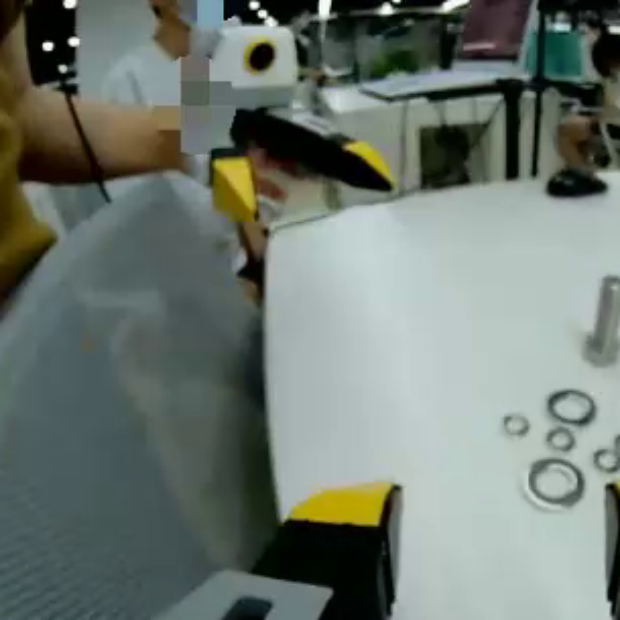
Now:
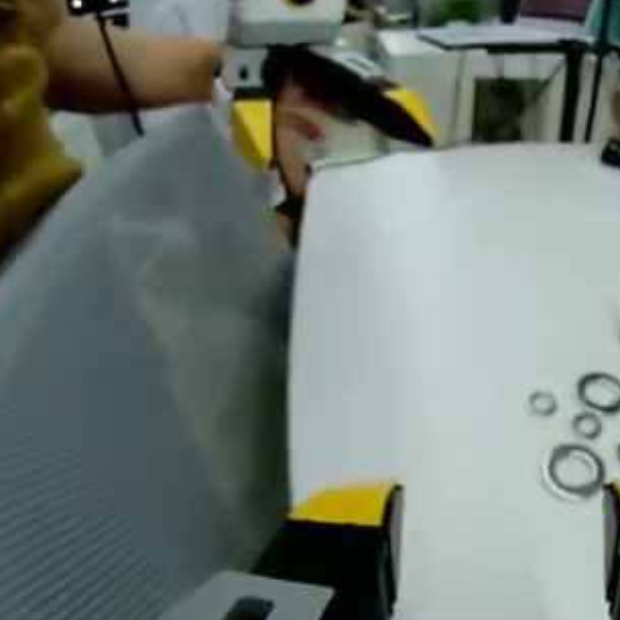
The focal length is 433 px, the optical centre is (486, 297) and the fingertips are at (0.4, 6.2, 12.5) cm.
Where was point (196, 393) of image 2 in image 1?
[178, 462]
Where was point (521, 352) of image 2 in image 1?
[490, 377]
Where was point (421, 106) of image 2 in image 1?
[379, 156]
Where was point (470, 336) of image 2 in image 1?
[439, 369]
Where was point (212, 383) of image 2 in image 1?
[194, 452]
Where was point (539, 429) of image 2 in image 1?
[515, 448]
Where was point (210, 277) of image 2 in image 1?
[181, 347]
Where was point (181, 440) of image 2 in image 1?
[168, 507]
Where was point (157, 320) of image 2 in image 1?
[134, 389]
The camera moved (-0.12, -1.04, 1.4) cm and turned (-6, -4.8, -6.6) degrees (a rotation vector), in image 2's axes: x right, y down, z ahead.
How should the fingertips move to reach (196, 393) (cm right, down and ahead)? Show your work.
In image 1: (178, 462)
Lens distortion: too large to triangulate
Estimated depth ≈ 21.0 cm
Right of the camera ≈ -17.1 cm
Down from the camera ≈ 5.7 cm
From the fingertips = (right, down, depth) - fingertips = (-17.1, 5.7, 21.0) - (0.4, 6.2, 12.5) = (-17.5, -0.5, 8.5) cm
Would closing now pinch that exact spot? no
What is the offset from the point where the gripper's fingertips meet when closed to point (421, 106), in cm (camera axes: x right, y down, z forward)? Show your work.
In image 1: (379, 156)
Lens distortion: too large to triangulate
Estimated depth ≈ 25.1 cm
Right of the camera ≈ -4.0 cm
Down from the camera ≈ -12.0 cm
From the fingertips = (right, down, depth) - fingertips = (-4.0, -12.0, 25.1) - (0.4, 6.2, 12.5) = (-4.4, -18.2, 12.6) cm
Would closing now pinch that exact spot? no
